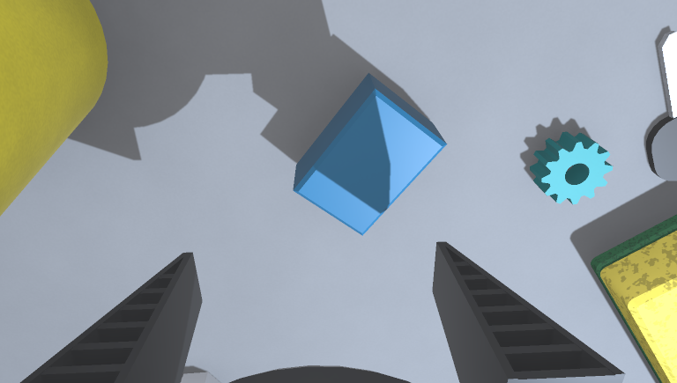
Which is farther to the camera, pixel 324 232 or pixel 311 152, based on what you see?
pixel 324 232

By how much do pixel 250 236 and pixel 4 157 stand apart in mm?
98

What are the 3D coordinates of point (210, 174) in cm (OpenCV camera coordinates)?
(-4.6, -0.6, 16.4)

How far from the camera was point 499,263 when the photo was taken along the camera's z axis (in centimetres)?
18.6

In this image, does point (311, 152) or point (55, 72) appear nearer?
point (55, 72)

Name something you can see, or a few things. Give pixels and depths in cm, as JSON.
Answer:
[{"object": "gear", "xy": [576, 174], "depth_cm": 16.3}, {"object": "block", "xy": [367, 156], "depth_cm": 13.8}]

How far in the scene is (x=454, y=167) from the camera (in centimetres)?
16.6

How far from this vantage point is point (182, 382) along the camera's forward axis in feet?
0.668

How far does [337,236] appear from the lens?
0.582 ft

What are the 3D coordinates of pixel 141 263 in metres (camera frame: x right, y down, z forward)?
(-0.078, 0.029, 0.180)

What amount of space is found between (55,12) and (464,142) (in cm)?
12.7

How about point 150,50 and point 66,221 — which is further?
point 66,221

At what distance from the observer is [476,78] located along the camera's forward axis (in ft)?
0.497

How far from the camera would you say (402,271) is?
0.611 feet

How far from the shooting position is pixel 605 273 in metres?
0.177

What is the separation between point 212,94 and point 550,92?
0.370ft

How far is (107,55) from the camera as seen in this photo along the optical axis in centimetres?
14.4

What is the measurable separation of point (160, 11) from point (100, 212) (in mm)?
78
